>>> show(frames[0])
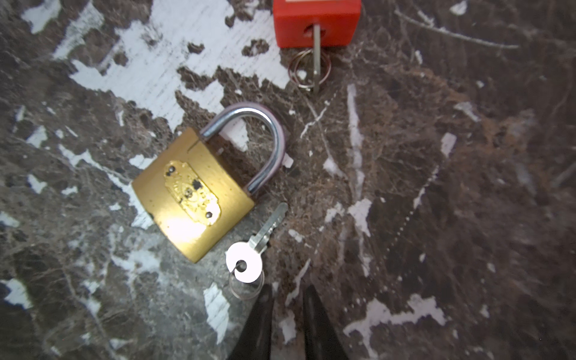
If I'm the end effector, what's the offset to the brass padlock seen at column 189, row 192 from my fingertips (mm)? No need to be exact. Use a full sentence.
Go 42 millimetres to the left, 42 millimetres up and 17 millimetres forward.
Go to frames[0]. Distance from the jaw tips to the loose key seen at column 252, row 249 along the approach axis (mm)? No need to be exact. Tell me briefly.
Approx. 17 millimetres.
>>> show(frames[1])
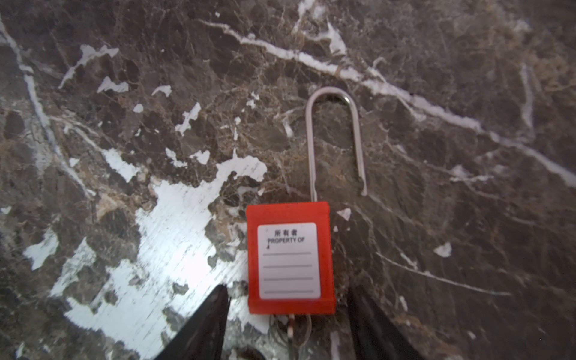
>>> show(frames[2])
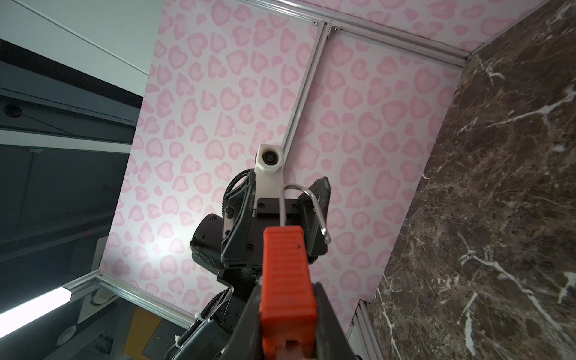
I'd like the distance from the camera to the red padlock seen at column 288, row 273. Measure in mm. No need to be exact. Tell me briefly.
It's about 84 millimetres away.
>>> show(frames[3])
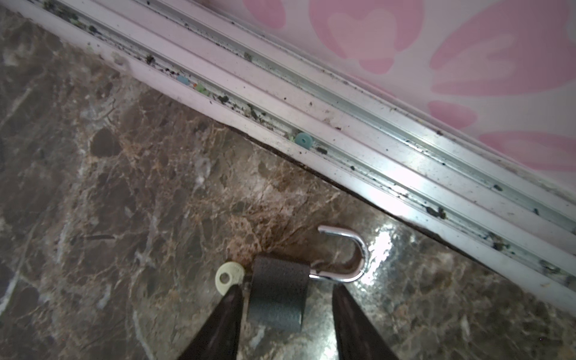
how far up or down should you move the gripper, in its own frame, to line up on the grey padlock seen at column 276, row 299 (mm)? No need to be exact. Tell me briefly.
Offset is 9 millimetres down.
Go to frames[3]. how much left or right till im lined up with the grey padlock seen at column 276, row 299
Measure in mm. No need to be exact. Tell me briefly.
Just about 4 millimetres to the left.
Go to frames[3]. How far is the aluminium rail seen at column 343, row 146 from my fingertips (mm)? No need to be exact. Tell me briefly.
Distance is 85 millimetres.
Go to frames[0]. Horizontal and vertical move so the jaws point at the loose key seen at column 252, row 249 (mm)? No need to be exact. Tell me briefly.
I'd say 16 millimetres to the left and 10 millimetres up.
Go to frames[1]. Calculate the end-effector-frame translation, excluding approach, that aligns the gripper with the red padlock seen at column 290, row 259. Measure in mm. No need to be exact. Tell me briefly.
Jog 3 millimetres to the right and 18 millimetres up.
